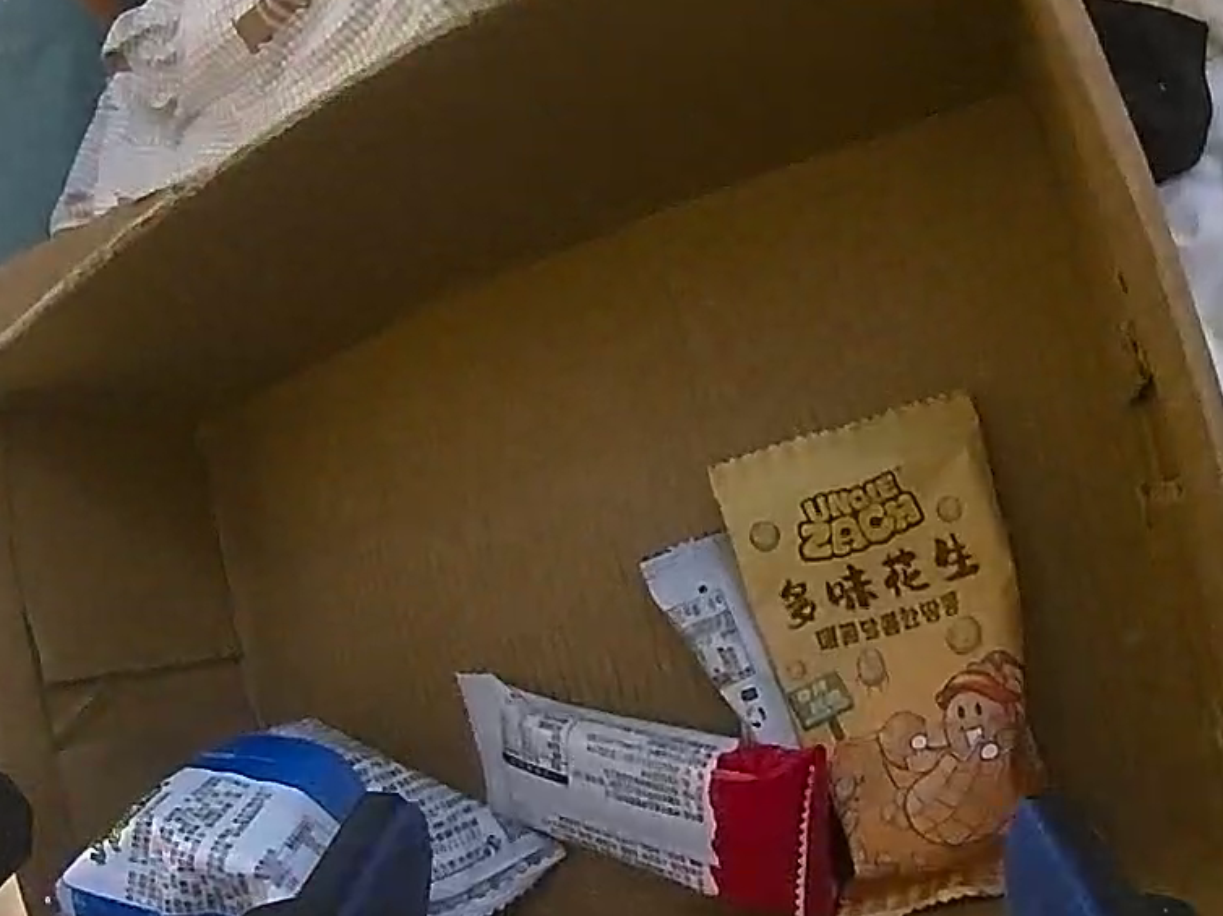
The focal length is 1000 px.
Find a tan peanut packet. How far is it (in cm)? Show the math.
Pixel: (868, 534)
Edges: (838, 428), (973, 893)
Span in the image = √((973 − 838)² + (893 − 428)²) = 484 px
Actual span ≈ 10.3 cm
Depth = focal length × actual span / span in the image = 1000 × 10.3 / 484 = 21.3 cm
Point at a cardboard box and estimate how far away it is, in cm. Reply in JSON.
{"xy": [354, 417], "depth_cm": 27.4}
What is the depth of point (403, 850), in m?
0.11
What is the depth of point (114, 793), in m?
0.24
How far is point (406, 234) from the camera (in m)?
0.21
